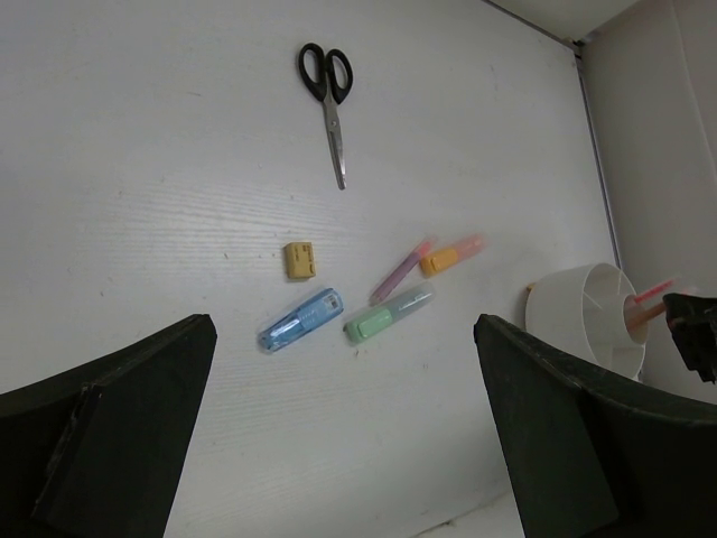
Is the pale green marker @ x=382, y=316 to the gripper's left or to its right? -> right
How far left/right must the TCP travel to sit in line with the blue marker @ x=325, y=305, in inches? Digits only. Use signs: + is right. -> -1.1
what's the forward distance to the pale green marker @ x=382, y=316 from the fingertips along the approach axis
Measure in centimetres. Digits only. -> 16.0
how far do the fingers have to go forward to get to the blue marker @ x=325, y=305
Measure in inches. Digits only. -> 5.9
